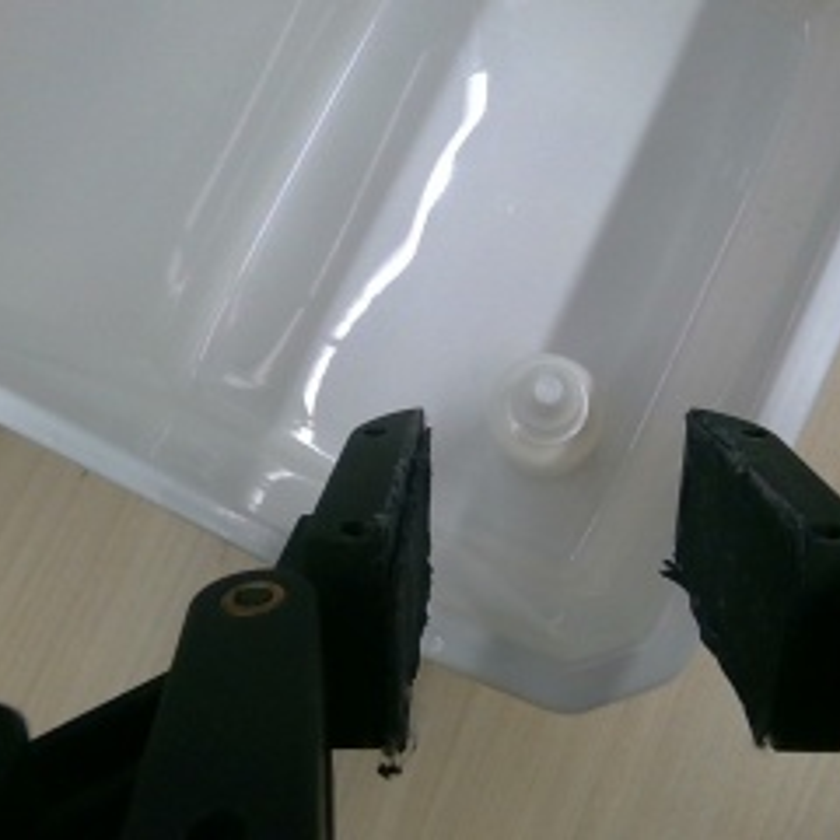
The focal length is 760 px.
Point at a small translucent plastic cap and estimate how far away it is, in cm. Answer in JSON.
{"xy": [544, 418], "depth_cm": 25.4}
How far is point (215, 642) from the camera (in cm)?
6.3
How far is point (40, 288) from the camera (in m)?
0.196
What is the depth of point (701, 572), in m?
0.096
